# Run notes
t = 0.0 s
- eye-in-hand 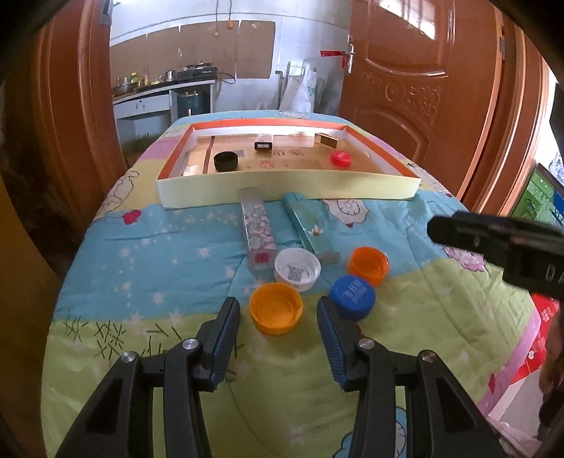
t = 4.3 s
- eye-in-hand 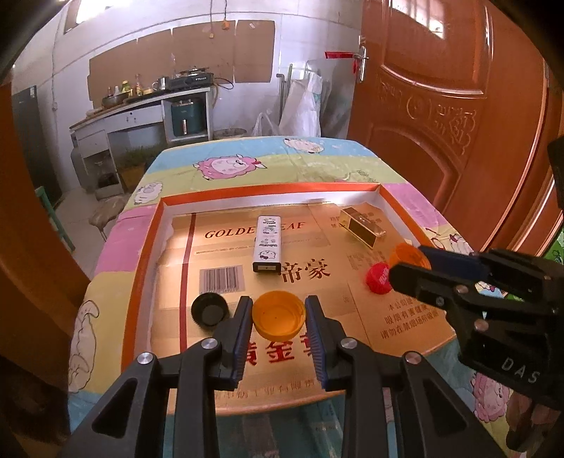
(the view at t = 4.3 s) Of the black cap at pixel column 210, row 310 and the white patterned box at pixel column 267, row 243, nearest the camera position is the black cap.
